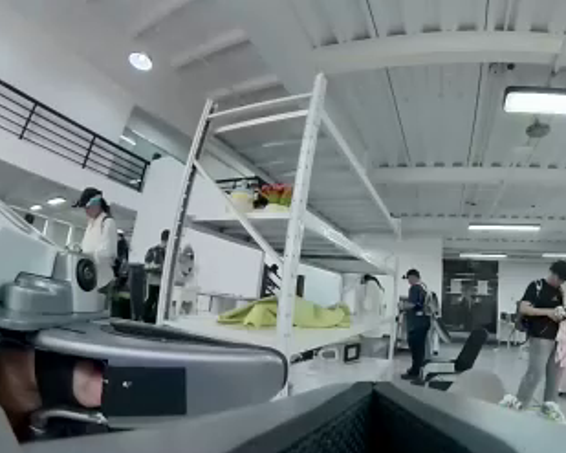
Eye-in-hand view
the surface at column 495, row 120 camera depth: 2.032 m.
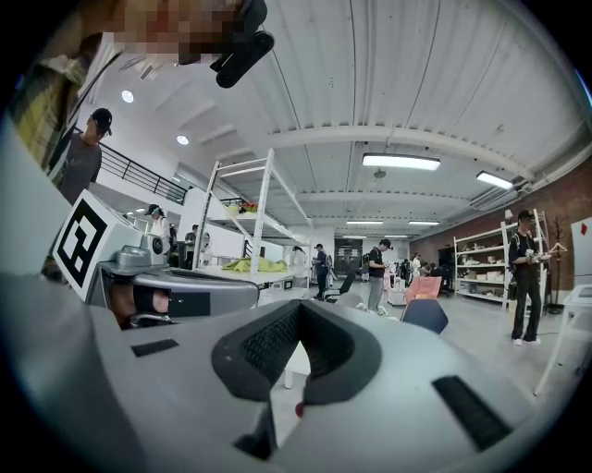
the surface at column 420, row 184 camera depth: 2.419 m.
